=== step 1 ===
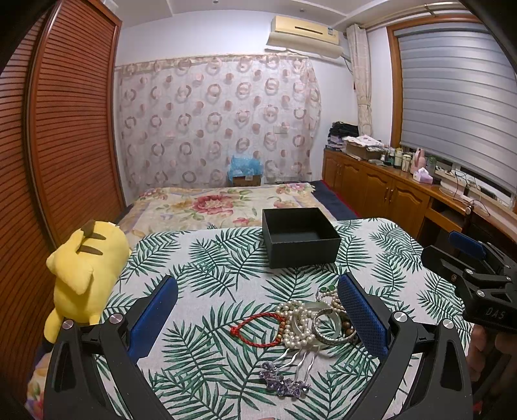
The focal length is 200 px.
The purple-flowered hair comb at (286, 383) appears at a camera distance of 159mm.
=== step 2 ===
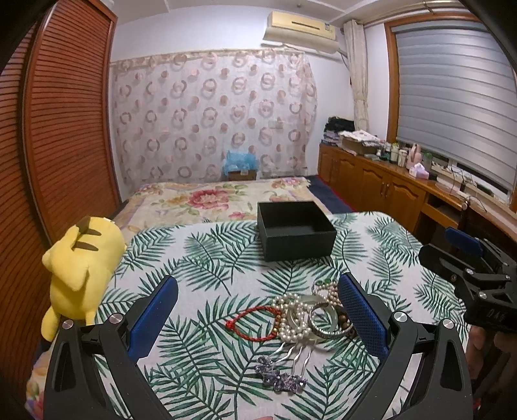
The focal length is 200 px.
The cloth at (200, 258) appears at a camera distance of 356mm.
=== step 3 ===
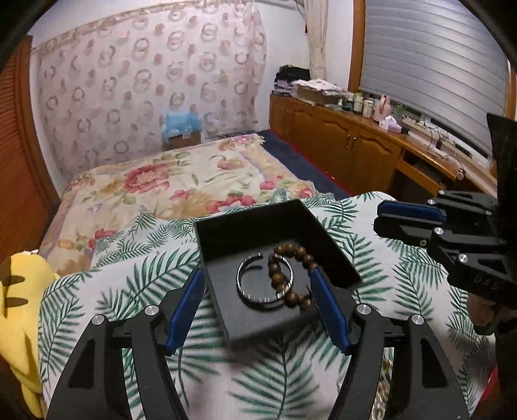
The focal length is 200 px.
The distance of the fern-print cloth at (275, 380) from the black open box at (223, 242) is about 159mm.
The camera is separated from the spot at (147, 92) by 1314mm.
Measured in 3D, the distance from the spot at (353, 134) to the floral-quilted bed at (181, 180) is 1190mm.
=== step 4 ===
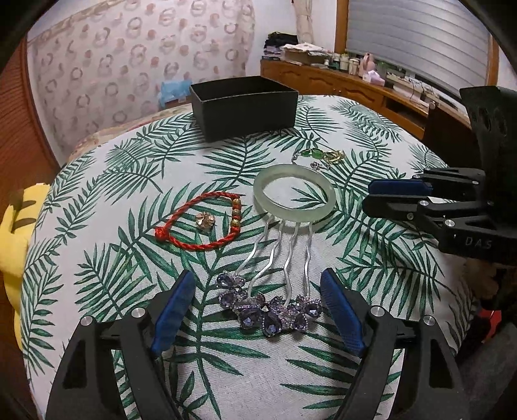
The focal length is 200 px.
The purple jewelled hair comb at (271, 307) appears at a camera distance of 100mm.
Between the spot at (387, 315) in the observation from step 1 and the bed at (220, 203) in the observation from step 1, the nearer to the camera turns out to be the spot at (387, 315) in the observation from step 1.
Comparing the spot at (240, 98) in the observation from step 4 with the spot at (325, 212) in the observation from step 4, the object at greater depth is the spot at (240, 98) in the observation from step 4.
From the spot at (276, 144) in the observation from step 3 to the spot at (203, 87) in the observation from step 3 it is 1074mm.
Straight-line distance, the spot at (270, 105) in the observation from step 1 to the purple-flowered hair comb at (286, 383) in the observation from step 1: 2295mm.
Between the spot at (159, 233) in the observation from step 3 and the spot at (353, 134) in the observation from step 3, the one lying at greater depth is the spot at (353, 134) in the observation from step 3.
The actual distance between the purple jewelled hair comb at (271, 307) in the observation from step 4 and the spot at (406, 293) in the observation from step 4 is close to 104mm.
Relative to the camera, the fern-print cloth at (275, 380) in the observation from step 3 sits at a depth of 137mm.
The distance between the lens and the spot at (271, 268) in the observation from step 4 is 128mm.
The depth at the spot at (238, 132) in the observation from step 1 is 2027mm.
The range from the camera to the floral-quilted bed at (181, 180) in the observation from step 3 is 898mm.
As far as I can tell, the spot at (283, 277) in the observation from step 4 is 124mm from the camera.
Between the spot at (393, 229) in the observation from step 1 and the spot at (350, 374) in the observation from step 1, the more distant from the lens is the spot at (393, 229) in the observation from step 1.
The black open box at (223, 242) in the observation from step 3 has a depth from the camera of 225mm.
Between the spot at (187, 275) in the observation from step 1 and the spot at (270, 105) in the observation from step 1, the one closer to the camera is the spot at (187, 275) in the observation from step 1.
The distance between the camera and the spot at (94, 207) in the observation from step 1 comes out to 812mm.
